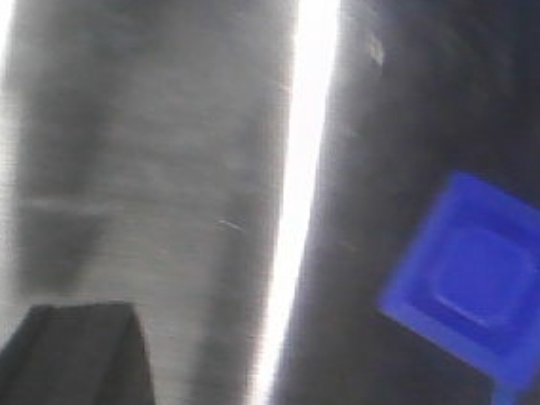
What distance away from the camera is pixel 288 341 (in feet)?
1.072

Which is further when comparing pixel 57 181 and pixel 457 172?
pixel 57 181

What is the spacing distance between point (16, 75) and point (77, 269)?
84 mm

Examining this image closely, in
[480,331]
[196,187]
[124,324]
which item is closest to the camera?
[124,324]

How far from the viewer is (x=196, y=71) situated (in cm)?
35.8

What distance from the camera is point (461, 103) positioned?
0.325m

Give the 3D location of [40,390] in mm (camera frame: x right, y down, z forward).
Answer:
(-23, 19, 99)

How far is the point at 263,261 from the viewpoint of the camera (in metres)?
0.335

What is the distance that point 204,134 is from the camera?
352mm

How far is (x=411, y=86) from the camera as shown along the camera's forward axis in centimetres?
33.2

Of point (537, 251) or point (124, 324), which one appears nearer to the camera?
point (124, 324)

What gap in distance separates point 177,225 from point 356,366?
0.083 metres

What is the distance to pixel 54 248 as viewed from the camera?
36.0cm

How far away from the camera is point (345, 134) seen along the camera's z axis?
1.101ft

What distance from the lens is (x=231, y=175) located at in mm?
345

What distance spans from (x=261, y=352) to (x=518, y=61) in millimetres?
135

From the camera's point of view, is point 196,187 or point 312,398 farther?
point 196,187

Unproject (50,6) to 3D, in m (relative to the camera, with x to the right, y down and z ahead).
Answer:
(-0.088, -0.079, 0.383)

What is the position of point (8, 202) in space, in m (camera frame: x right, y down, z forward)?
(-0.098, -0.001, 0.369)

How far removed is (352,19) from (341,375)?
128 millimetres

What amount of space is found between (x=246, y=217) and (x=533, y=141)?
0.345 ft

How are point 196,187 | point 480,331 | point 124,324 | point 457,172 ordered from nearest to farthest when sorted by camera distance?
point 124,324
point 480,331
point 457,172
point 196,187

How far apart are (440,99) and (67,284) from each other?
151 millimetres
